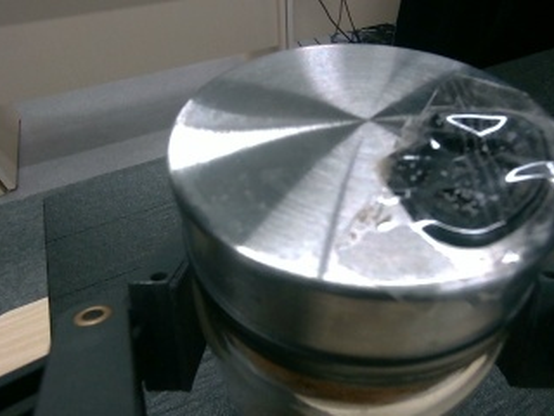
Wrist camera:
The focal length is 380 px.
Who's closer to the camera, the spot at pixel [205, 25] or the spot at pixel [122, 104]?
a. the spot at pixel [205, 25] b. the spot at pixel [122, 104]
a

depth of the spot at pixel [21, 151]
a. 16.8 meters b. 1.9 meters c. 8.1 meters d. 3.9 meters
b

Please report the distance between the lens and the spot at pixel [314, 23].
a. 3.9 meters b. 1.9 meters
b

